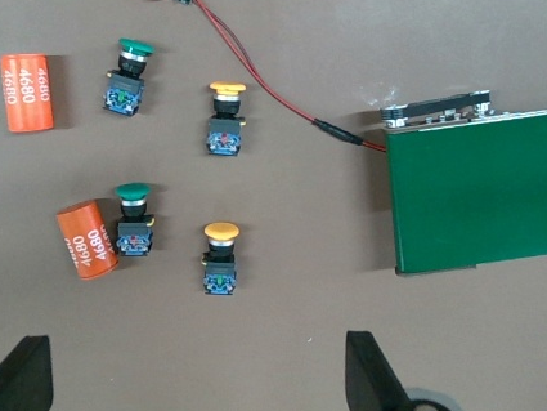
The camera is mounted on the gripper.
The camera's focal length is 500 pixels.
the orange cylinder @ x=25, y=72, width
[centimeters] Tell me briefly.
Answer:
The real width of the orange cylinder @ x=25, y=72 is roughly 4.5 cm.
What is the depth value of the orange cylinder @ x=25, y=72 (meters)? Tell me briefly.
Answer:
The orange cylinder @ x=25, y=72 lies at roughly 0.517 m from the camera.
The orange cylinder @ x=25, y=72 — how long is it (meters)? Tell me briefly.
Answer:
Lengthwise, the orange cylinder @ x=25, y=72 comes in at around 0.079 m.
